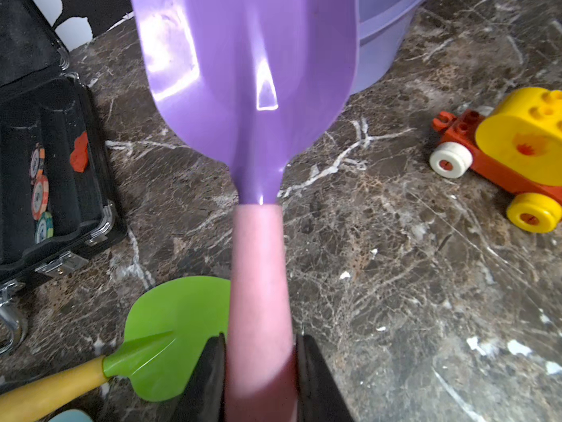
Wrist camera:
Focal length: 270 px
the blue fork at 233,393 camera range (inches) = can't see any blue fork
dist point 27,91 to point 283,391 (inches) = 15
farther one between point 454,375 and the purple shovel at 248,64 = point 454,375
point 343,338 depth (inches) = 8
